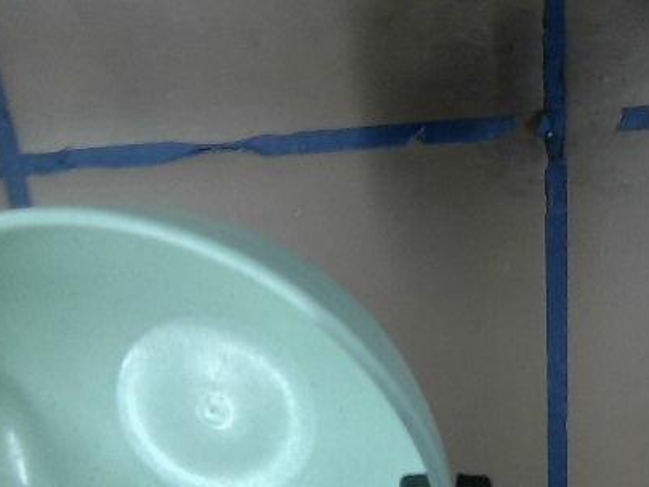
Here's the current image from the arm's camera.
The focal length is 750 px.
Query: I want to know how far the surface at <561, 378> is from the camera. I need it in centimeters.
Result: 34.5 cm.
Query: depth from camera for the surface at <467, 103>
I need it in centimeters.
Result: 31.3 cm.
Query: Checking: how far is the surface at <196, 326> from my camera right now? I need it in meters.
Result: 0.190 m.
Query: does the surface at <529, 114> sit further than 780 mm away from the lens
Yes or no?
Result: No.
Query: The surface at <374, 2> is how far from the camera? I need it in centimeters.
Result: 30.5 cm.
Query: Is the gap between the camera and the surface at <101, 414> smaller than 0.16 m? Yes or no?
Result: No.
